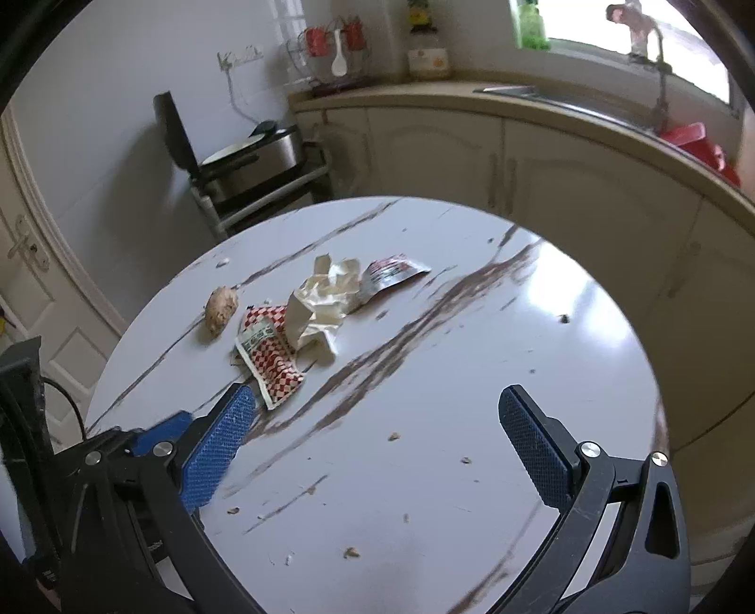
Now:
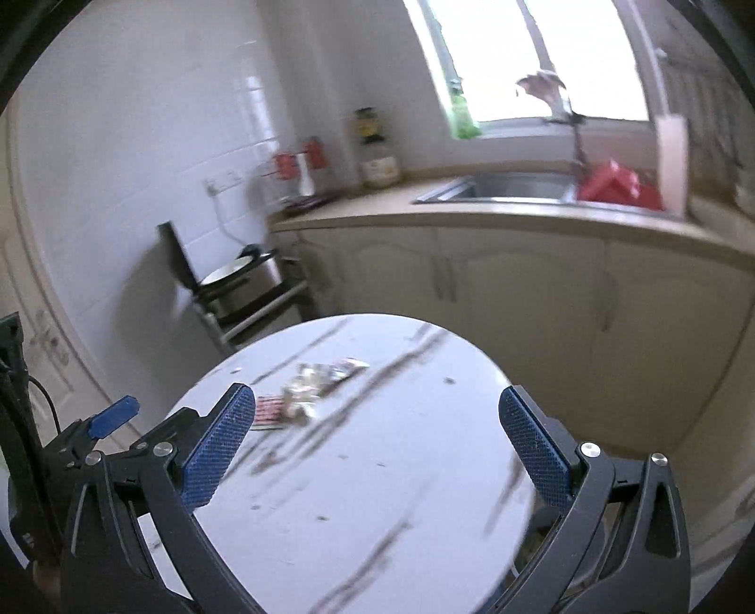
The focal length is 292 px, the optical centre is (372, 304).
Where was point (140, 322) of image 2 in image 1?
[129, 212]
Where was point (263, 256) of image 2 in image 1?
[278, 133]
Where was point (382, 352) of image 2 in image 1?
[450, 255]
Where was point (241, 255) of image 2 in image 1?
[253, 134]
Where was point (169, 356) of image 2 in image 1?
[159, 249]
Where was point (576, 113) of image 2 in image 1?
[665, 62]
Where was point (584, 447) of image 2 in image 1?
on the gripper
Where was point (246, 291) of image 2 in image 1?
[252, 172]
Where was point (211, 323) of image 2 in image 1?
[207, 208]
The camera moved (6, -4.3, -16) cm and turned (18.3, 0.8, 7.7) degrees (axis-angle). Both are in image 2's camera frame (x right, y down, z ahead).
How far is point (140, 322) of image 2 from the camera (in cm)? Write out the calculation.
Same point in image 1: (129, 212)
Lens distortion: too large to triangulate
Depth ≈ 94.5 cm
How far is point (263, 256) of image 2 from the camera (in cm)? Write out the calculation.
Same point in image 1: (278, 133)
Lens distortion: too large to triangulate
Depth ≈ 103.4 cm
